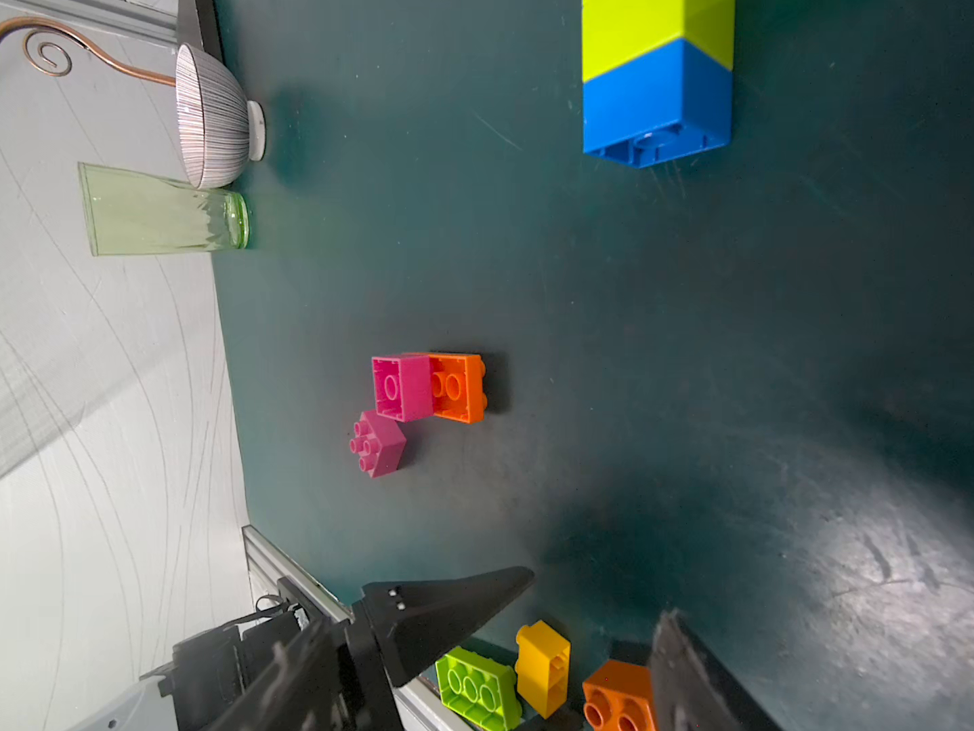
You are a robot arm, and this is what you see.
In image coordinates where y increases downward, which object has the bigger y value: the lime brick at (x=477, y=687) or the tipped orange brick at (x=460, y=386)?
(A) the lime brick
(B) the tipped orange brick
(A) the lime brick
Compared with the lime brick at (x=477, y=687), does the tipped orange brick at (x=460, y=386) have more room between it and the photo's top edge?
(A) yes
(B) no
(B) no
